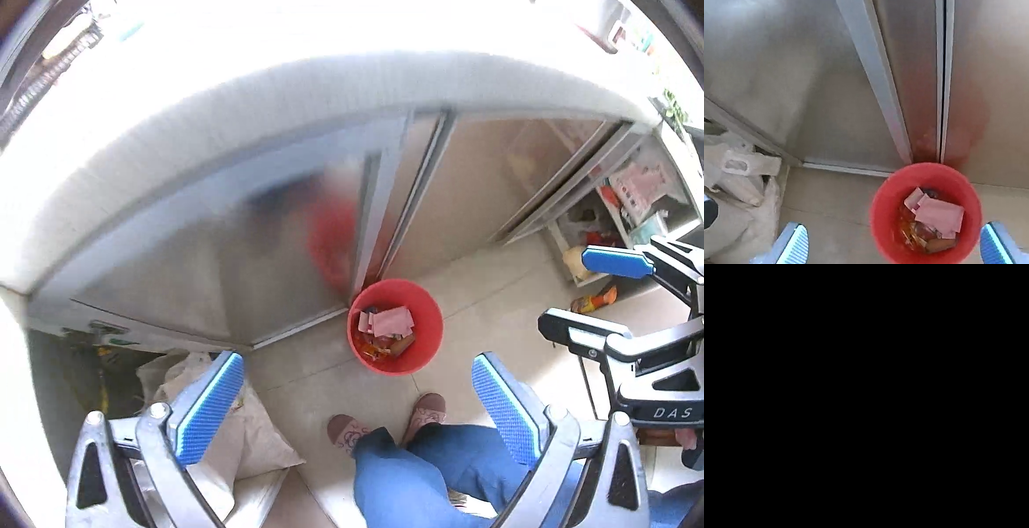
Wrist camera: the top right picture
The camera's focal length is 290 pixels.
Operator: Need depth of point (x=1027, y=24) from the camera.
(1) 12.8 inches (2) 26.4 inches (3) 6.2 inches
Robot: 3
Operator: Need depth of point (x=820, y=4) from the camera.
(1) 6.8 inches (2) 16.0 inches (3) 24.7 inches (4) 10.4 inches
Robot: 1
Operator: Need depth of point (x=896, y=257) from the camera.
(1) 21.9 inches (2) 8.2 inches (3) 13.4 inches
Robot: 1
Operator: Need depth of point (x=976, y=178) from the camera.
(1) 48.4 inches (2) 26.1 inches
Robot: 2
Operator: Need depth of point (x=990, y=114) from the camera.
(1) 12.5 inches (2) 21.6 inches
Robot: 1
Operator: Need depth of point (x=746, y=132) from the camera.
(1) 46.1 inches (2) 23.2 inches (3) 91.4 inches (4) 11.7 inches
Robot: 2
